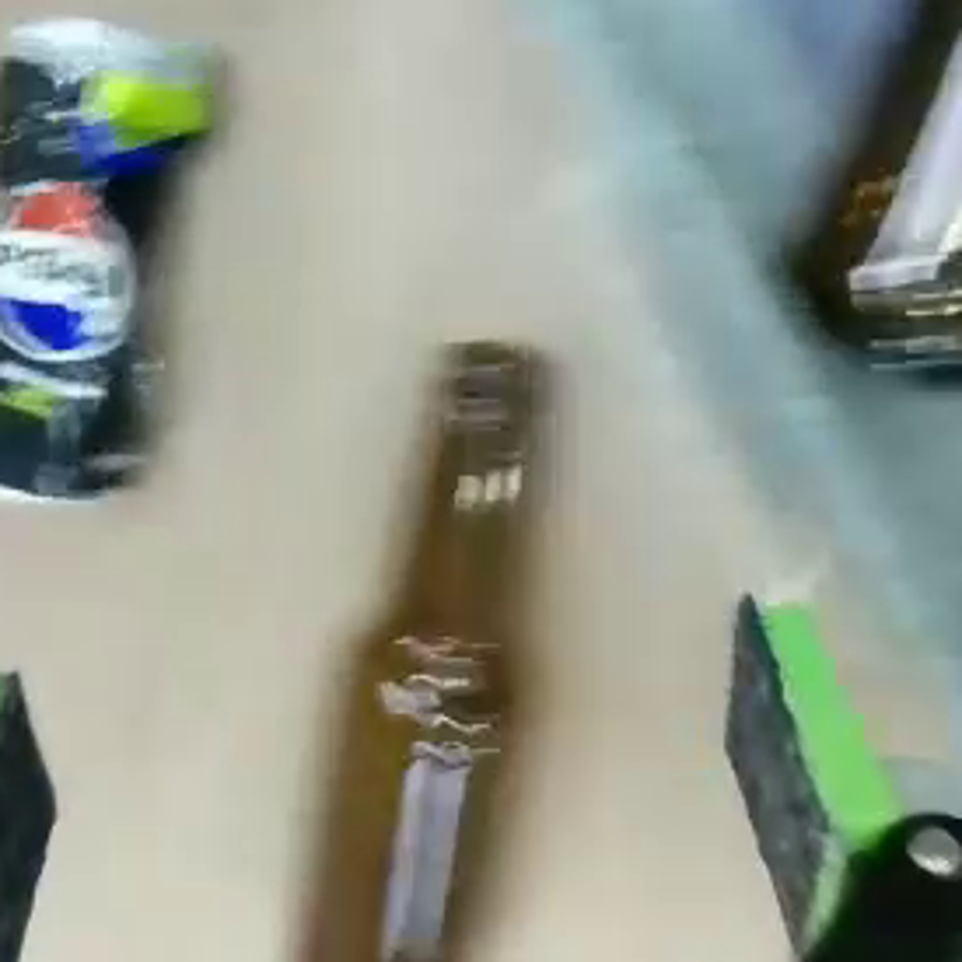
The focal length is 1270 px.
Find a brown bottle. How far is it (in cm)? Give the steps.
Location: (421, 708)
Opposite edges: (349, 673), (514, 705)
Size in the image = √((514 − 349)² + (705 − 673)²) = 168 px
Physical size ≈ 4.3 cm
Depth = focal length × physical size / size in the image = 1270 × 4.3 / 168 = 32.5 cm
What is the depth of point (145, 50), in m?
0.319
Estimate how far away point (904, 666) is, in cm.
29.7
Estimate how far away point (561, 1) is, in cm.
23.9
